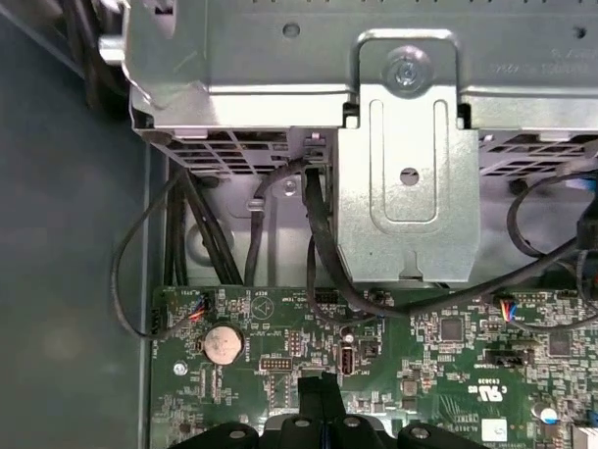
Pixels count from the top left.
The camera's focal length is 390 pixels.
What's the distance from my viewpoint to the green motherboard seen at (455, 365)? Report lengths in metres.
The depth is 0.207 metres.
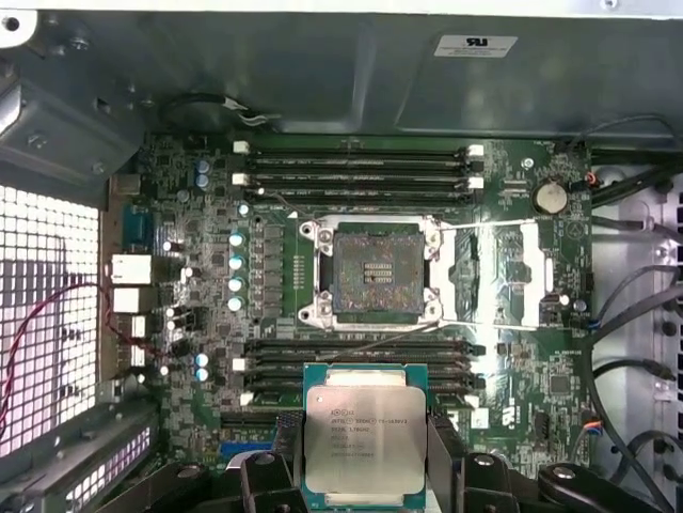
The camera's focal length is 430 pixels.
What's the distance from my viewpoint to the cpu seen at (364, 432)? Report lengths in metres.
The depth is 0.150 metres.
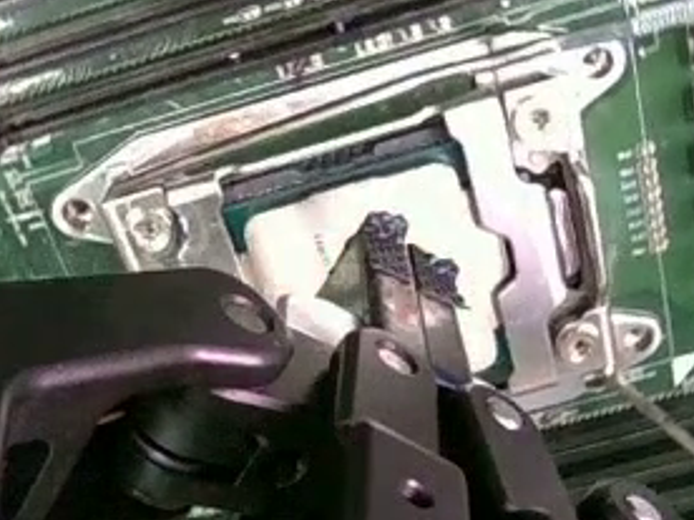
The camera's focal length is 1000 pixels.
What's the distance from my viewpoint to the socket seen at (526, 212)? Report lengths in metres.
The depth is 0.177 metres.
